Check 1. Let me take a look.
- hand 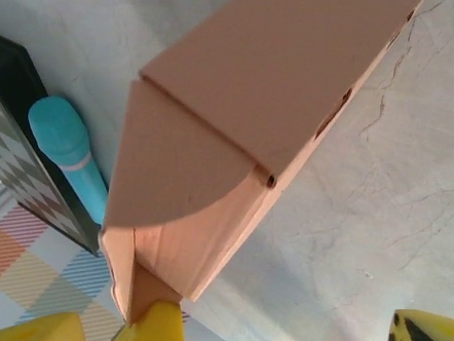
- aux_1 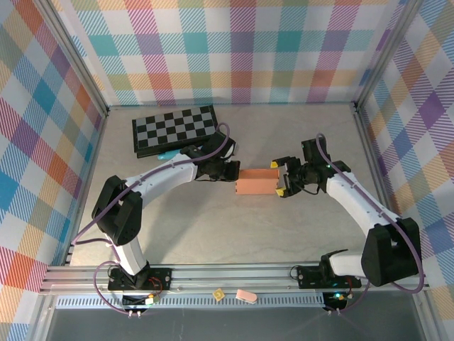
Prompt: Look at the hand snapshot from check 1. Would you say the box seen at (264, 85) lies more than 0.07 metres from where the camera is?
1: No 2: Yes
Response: 2

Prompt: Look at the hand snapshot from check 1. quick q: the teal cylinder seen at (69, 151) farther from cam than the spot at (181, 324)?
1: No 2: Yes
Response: 2

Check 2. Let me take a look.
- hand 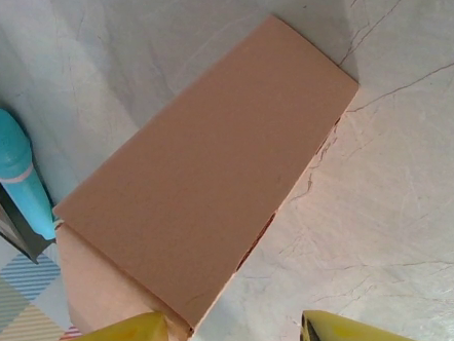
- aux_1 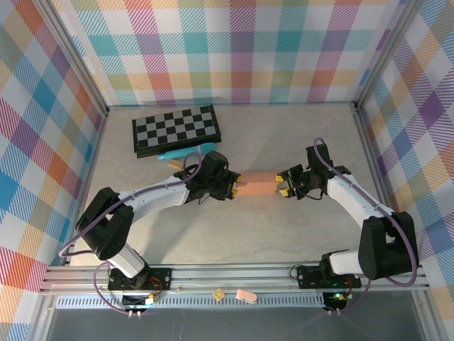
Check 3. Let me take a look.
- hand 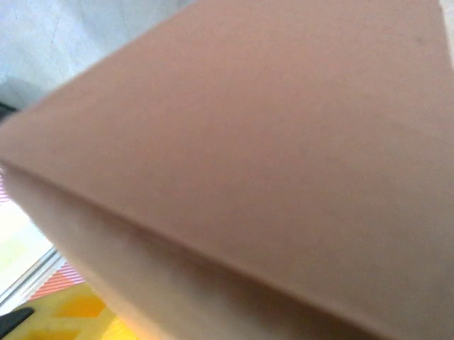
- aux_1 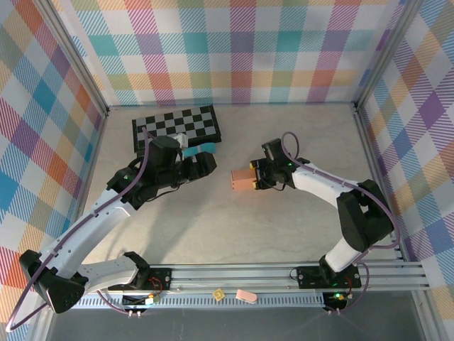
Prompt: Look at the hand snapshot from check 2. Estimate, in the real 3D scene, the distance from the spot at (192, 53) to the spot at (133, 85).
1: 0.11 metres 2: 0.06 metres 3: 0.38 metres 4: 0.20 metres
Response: 2

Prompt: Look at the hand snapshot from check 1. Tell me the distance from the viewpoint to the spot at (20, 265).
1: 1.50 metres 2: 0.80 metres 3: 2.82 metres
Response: 2

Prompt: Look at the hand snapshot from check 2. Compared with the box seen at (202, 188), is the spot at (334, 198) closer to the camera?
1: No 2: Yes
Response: 1

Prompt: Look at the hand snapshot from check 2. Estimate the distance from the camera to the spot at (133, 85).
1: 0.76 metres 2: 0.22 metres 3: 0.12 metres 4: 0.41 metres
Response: 2

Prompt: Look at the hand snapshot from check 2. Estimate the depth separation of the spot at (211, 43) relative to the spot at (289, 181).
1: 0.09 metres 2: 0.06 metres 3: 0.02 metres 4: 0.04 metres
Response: 2

